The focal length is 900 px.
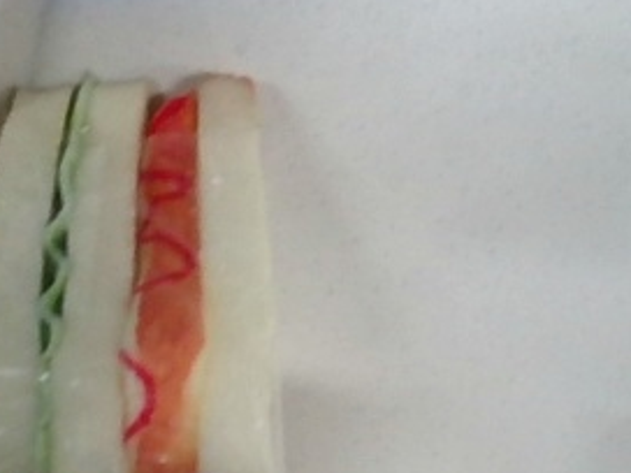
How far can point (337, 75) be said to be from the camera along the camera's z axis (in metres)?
0.187

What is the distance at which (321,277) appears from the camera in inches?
7.85

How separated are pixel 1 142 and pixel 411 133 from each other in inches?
3.30

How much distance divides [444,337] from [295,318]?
0.034 metres

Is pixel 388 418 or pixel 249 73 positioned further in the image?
pixel 388 418

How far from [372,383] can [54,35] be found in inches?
4.07

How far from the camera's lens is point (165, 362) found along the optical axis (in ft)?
0.438

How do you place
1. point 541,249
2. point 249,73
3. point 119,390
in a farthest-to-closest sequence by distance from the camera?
1. point 541,249
2. point 249,73
3. point 119,390

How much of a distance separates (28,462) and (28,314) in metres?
0.023

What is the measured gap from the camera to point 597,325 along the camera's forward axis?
0.212 m

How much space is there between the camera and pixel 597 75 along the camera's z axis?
0.638ft

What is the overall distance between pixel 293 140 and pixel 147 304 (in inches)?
2.50

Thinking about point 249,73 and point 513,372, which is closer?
point 249,73

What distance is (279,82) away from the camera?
0.185 meters

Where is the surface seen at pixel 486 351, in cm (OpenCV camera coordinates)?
(3.8, 2.7, 21.1)

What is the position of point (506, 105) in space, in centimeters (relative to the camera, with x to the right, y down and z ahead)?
(3.9, -2.7, 19.4)

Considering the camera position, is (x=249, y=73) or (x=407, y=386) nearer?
(x=249, y=73)

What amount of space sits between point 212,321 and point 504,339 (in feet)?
0.304

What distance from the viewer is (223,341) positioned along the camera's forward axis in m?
0.138

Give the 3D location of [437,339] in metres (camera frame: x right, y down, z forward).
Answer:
(0.027, 0.024, 0.208)

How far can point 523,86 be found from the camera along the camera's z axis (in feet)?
0.634

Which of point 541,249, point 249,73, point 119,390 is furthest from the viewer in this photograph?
point 541,249

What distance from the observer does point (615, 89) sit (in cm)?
19.6
